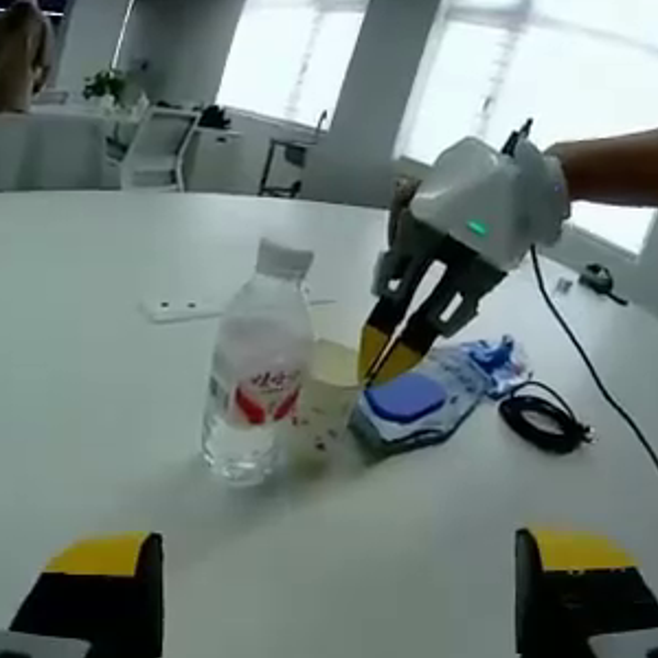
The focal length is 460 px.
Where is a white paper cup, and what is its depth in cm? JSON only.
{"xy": [330, 393], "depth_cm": 33.1}
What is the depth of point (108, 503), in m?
0.263
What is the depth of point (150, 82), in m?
5.093
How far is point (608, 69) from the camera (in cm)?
198.9
